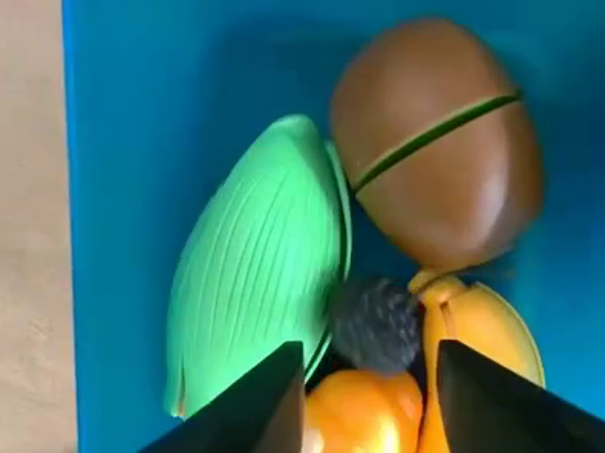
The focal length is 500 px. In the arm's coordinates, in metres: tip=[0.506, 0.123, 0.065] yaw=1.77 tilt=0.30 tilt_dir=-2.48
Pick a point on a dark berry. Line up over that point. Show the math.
Dark berry: pixel (377, 325)
Spot straight below the gripper: (382, 338)
Error right in the picture ≈ -0.001 m
Error up in the picture ≈ 0.003 m
Picture right, in the arm's axes = (cos(yaw), sin(yaw)) = (cos(1.77), sin(1.77)) = (-0.198, 0.980)
Picture up, in the arm's axes = (-sin(yaw), cos(yaw)) = (-0.980, -0.198)
Move = error right × picture right + error up × picture up = -0.001 × (-0.198, 0.980) + 0.003 × (-0.980, -0.198) = (-0.003, -0.002) m
Target = tip + move = (0.506, 0.123) + (-0.003, -0.002) = (0.503, 0.121) m
Distance to move = √((-0.003)² + (-0.002)²) = 0.004 m
Lined up already (within 0.02 m)? 0.004 < 0.02, so yes
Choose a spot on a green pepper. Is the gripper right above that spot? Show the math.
Green pepper: pixel (261, 267)
Spot straight below the gripper: (382, 338)
Error right in the picture ≈ -0.031 m
Error up in the picture ≈ 0.019 m
Picture right, in the arm's axes = (cos(yaw), sin(yaw)) = (cos(1.77), sin(1.77)) = (-0.198, 0.980)
Picture up, in the arm's axes = (-sin(yaw), cos(yaw)) = (-0.980, -0.198)
Move = error right × picture right + error up × picture up = -0.031 × (-0.198, 0.980) + 0.019 × (-0.980, -0.198) = (-0.012, -0.034) m
Target = tip + move = (0.506, 0.123) + (-0.012, -0.034) = (0.494, 0.089) m
Distance to move = √((-0.012)² + (-0.034)²) = 0.036 m
Lined up (within 0.02 m)? 0.036 ≥ 0.02, so no
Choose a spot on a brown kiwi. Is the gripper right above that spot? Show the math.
Brown kiwi: pixel (438, 159)
Spot straight below the gripper: (382, 338)
Error right in the picture ≈ 0.013 m
Error up in the picture ≈ 0.046 m
Picture right, in the arm's axes = (cos(yaw), sin(yaw)) = (cos(1.77), sin(1.77)) = (-0.198, 0.980)
Picture up, in the arm's axes = (-sin(yaw), cos(yaw)) = (-0.980, -0.198)
Move = error right × picture right + error up × picture up = 0.013 × (-0.198, 0.980) + 0.046 × (-0.980, -0.198) = (-0.048, 0.004) m
Target = tip + move = (0.506, 0.123) + (-0.048, 0.004) = (0.458, 0.127) m
Distance to move = √((-0.048)² + 0.004²) = 0.048 m
Lined up (within 0.02 m)? 0.048 ≥ 0.02, so no
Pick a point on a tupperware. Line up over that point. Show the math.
Tupperware: pixel (107, 184)
Spot straight below the gripper: (382, 338)
Error right in the picture ≈ -0.099 m
Error up in the picture ≈ 0.045 m
Picture right, in the arm's axes = (cos(yaw), sin(yaw)) = (cos(1.77), sin(1.77)) = (-0.198, 0.980)
Picture up, in the arm's axes = (-sin(yaw), cos(yaw)) = (-0.980, -0.198)
Move = error right × picture right + error up × picture up = -0.099 × (-0.198, 0.980) + 0.045 × (-0.980, -0.198) = (-0.024, -0.106) m
Target = tip + move = (0.506, 0.123) + (-0.024, -0.106) = (0.482, 0.017) m
Distance to move = √((-0.024)² + (-0.106)²) = 0.109 m
Lined up already (within 0.02 m)? 0.109 ≥ 0.02, so no
